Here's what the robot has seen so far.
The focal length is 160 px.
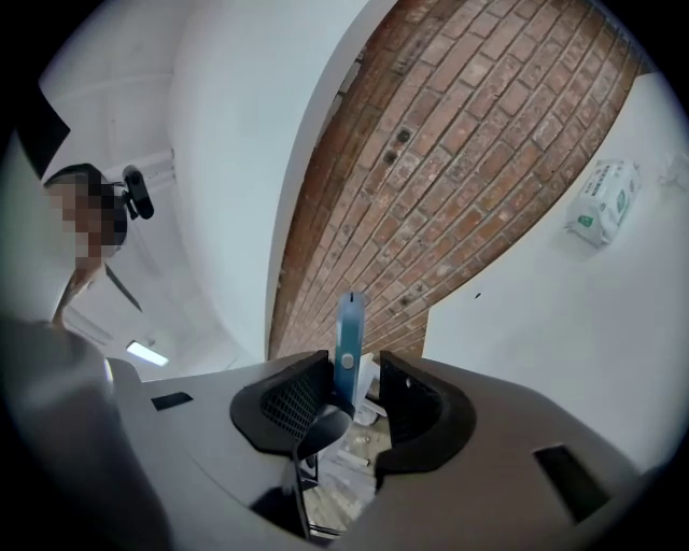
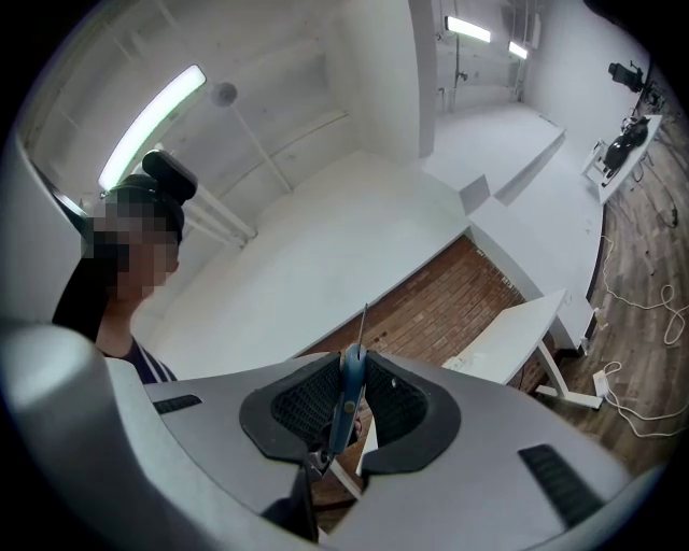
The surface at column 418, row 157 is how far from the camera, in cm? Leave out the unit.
119.1
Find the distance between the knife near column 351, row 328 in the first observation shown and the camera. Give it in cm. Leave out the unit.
9.5
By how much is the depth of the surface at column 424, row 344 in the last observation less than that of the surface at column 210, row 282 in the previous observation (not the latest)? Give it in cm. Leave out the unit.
53.0
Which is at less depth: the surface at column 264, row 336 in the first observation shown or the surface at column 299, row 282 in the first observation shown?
surface at column 299, row 282 in the first observation shown
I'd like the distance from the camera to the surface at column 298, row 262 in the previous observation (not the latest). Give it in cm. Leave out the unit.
79.7
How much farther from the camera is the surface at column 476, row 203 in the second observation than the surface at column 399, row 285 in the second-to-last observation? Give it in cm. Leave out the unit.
43.3
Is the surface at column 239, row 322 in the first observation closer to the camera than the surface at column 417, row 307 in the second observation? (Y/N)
N
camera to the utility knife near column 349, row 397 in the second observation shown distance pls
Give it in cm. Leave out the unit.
9.1
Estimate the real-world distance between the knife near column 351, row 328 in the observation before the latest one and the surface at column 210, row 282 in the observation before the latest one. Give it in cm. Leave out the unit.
217.8
